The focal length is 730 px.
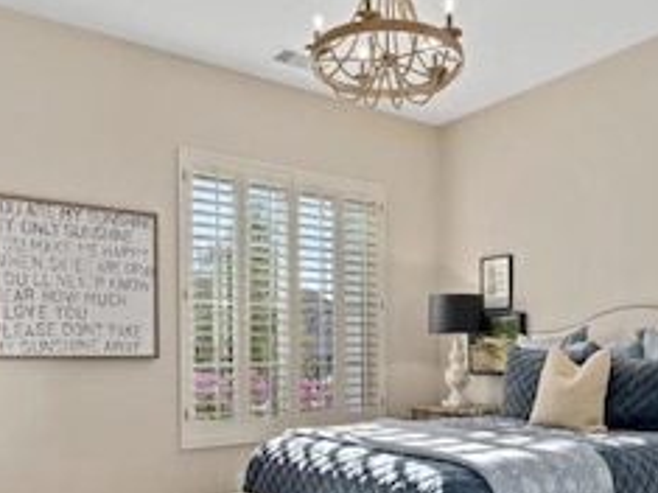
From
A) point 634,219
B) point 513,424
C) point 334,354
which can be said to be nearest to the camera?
point 513,424

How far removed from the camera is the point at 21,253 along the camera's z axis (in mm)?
3959

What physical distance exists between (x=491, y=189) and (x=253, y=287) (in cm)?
181

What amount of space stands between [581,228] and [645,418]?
1.54 metres

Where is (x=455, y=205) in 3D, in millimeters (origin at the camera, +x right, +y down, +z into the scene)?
(970, -280, 5461)

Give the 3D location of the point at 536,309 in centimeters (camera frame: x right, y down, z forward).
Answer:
(137, 42, 463)

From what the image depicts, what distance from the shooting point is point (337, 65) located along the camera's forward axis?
2672 mm

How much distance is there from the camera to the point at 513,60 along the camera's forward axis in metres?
4.45

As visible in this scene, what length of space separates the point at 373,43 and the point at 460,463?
1.44 meters

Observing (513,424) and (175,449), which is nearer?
(513,424)

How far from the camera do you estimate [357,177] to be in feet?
17.0

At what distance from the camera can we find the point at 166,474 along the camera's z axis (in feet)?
13.8

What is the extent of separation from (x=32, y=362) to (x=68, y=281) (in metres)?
0.46

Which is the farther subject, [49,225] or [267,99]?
[267,99]

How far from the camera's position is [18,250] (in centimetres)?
395

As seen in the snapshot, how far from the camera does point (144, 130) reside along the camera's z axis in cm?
442

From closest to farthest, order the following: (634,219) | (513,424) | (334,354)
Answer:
(513,424) < (634,219) < (334,354)

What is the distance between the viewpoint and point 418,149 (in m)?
5.56

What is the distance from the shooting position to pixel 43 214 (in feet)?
13.2

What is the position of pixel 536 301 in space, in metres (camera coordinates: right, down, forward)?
(1.38, 0.37, 4.65)

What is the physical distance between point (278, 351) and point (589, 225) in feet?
6.81

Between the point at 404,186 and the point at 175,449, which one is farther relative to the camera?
the point at 404,186

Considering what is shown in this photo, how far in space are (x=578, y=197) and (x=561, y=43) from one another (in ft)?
2.94
